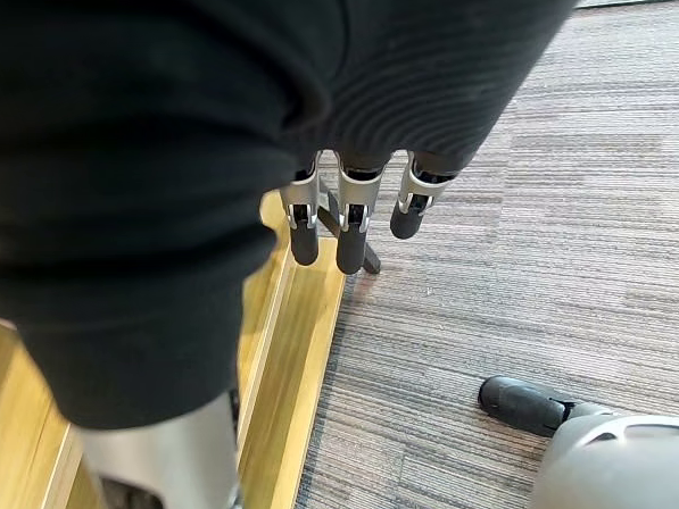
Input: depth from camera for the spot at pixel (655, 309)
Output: The spot at pixel (655, 309) sits 48.5 centimeters from the camera.
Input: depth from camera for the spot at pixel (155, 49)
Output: The spot at pixel (155, 49) sits 3.5 centimeters from the camera.
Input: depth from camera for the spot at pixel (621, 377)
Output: The spot at pixel (621, 377) sits 47.2 centimeters from the camera.
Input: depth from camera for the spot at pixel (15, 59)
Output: The spot at pixel (15, 59) sits 3.0 centimeters from the camera.
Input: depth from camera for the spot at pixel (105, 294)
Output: The spot at pixel (105, 294) sits 4.3 centimeters from the camera.
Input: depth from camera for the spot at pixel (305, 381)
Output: The spot at pixel (305, 381) sits 50.1 centimeters from the camera.
